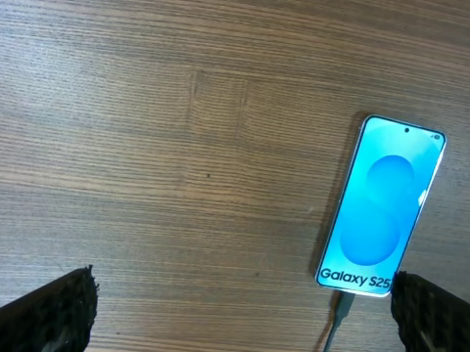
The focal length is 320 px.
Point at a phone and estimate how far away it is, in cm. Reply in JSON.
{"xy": [399, 151], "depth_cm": 24.4}
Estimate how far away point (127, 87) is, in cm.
22.1
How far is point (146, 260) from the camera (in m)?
0.250
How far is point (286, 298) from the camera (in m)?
0.272
